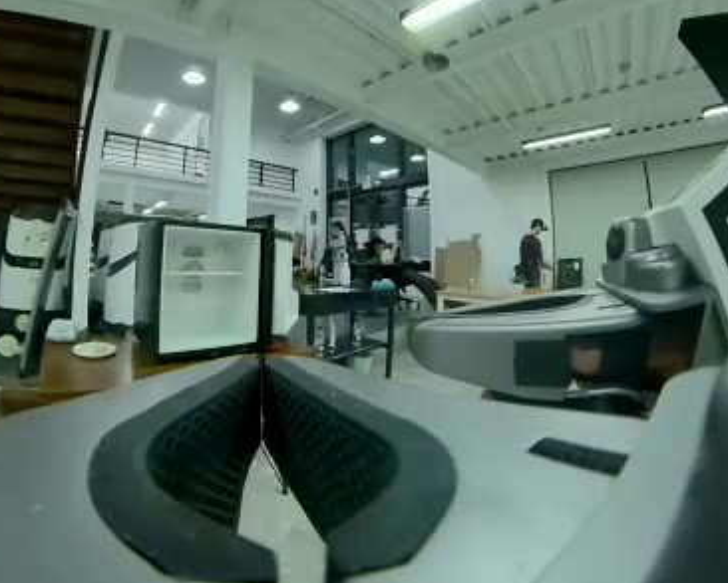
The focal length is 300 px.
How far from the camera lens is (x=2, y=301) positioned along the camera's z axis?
5.334 feet

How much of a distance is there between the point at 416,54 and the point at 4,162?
552.1cm

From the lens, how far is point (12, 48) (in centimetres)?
88.4

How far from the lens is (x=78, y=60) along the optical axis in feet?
4.806

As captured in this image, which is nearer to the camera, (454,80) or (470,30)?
(470,30)

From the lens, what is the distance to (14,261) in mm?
1648

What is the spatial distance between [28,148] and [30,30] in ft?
5.368

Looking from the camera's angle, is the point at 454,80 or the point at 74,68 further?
the point at 454,80

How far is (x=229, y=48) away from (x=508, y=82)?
12.776 feet

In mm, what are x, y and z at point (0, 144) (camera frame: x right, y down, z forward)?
(-4228, -1525, 1539)

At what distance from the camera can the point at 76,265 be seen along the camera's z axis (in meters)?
1.618

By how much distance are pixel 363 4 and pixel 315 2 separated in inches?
18.55

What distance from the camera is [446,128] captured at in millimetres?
5469

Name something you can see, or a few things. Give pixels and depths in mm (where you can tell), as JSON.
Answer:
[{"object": "fridge", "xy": [191, 293]}, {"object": "plate", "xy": [94, 349], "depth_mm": 1021}]

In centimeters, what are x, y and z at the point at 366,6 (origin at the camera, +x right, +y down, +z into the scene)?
(24.9, -264.8, 214.1)

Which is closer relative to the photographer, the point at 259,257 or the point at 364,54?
the point at 259,257

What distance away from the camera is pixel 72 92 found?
167.5 centimetres

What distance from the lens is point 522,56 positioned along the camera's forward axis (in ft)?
10.274
